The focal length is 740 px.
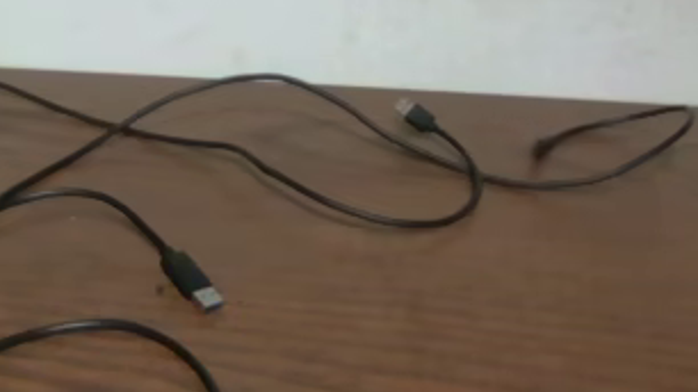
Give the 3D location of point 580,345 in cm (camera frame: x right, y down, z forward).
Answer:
(11.4, 7.4, 36.9)

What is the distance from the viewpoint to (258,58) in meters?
0.607

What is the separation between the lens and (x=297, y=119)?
22.03 inches

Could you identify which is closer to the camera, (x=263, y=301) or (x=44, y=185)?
(x=263, y=301)

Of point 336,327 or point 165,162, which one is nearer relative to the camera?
point 336,327

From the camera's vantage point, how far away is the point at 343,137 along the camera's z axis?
0.540m

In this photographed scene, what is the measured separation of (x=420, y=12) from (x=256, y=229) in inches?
10.02

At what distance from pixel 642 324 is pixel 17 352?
308mm

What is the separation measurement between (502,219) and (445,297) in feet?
0.298

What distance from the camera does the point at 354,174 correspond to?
0.498 metres

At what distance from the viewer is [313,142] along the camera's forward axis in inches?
20.96

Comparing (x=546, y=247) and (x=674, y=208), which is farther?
(x=674, y=208)

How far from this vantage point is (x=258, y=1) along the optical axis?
58.5 centimetres

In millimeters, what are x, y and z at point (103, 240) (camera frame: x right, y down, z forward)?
(-138, 25, 412)

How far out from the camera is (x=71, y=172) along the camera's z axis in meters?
0.470

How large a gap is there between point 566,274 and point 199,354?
8.21 inches

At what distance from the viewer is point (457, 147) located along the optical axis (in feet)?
1.743

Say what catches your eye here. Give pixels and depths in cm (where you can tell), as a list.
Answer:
- plug (195,283): 37.4 cm
- cables (274,83)
